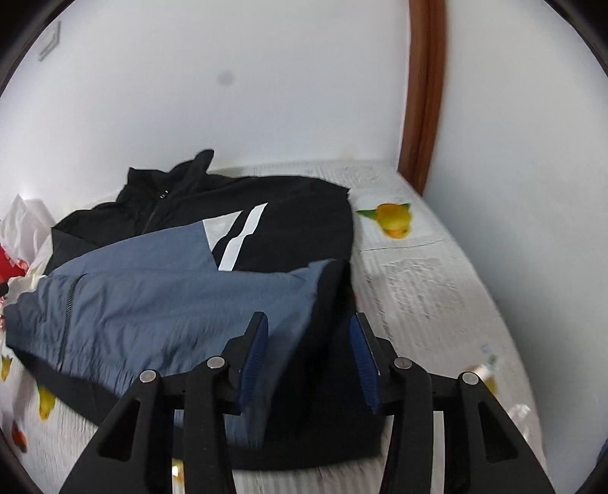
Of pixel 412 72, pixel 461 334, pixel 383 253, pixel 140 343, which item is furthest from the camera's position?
pixel 412 72

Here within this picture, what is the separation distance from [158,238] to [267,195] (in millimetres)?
171

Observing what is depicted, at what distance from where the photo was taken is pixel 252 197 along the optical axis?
0.340 m

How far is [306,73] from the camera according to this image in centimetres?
35.2

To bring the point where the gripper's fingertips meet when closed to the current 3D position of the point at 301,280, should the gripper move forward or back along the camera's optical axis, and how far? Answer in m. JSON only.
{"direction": "forward", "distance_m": 0.089}

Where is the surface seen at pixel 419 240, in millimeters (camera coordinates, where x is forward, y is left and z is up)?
(294, -149, 24)

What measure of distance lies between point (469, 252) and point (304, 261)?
0.329m

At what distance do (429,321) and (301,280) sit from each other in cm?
13.6

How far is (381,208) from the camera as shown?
1.112 ft

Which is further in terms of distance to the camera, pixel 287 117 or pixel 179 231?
pixel 287 117

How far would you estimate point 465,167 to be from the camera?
344 mm

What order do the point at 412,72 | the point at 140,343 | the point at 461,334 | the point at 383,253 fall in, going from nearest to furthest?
the point at 140,343, the point at 461,334, the point at 383,253, the point at 412,72

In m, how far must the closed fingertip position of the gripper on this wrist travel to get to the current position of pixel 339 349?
0.068

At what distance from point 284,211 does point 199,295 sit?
0.516 feet

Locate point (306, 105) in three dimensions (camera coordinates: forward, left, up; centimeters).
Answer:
(40.1, 0.5, 30.7)

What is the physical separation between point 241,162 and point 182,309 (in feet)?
1.249

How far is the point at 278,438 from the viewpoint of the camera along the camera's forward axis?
0.430 ft

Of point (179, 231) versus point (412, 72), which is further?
point (412, 72)

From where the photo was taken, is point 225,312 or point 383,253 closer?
point 225,312

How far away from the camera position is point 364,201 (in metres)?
0.359

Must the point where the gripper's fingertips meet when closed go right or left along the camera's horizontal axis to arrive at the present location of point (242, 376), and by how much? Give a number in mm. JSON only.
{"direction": "left", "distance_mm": 23}

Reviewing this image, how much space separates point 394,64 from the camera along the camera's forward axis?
1.101 ft

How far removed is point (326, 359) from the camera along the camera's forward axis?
175mm

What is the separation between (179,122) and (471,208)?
0.605 meters

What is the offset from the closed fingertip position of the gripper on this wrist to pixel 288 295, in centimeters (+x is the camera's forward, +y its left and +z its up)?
(7.7, 1.9, 0.4)

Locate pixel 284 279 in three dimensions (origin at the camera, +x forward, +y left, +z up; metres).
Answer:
(0.217, 0.023, -0.020)

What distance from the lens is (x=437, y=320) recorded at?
0.695 feet
